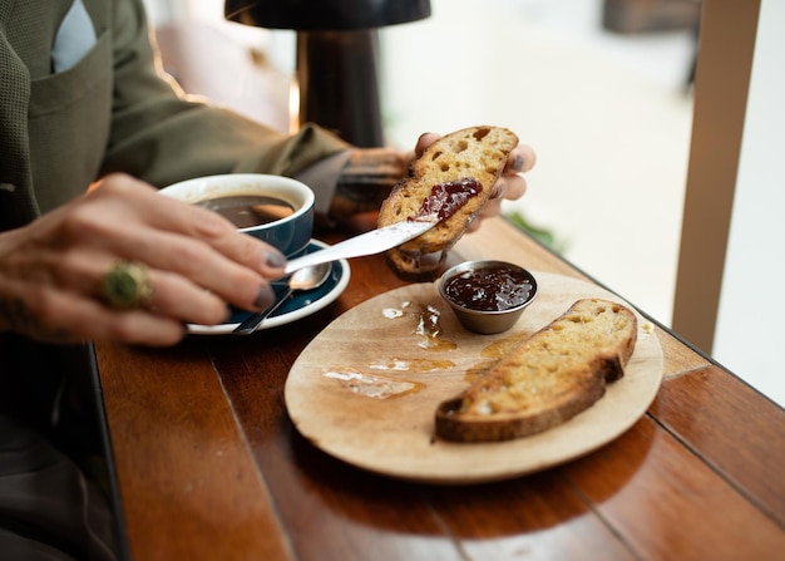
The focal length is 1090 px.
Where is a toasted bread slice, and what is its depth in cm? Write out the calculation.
Position in the image: (544, 377)
Opposite edges: (442, 437), (635, 319)
Apparent span = √((635 - 442)² + (437 - 319)²) = 226 px
Actual span ≈ 12.9 cm
Depth = focal length × actual span / apparent span = 1090 × 12.9 / 226 = 62.2 cm
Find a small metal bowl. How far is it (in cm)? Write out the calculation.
Position in the image: (488, 294)
Opposite edges: (439, 293), (536, 295)
Apparent span = √((536 - 439)² + (295 - 293)²) = 97 px
Actual span ≈ 6.2 cm
Depth = focal length × actual span / apparent span = 1090 × 6.2 / 97 = 69.7 cm
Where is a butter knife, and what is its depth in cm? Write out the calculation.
Position in the image: (365, 244)
Opposite edges: (286, 267), (438, 221)
Apparent span = √((438 - 286)² + (267 - 221)²) = 159 px
Actual span ≈ 9.7 cm
Depth = focal length × actual span / apparent span = 1090 × 9.7 / 159 = 66.5 cm
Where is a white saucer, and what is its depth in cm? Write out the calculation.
Position in the image: (292, 304)
Opposite edges: (191, 333), (350, 274)
Apparent span = √((350 - 191)² + (333 - 274)²) = 170 px
Actual span ≈ 11.4 cm
Depth = focal length × actual span / apparent span = 1090 × 11.4 / 170 = 73.1 cm
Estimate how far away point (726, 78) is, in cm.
80.4
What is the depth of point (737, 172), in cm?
80.9
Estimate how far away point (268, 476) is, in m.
0.603
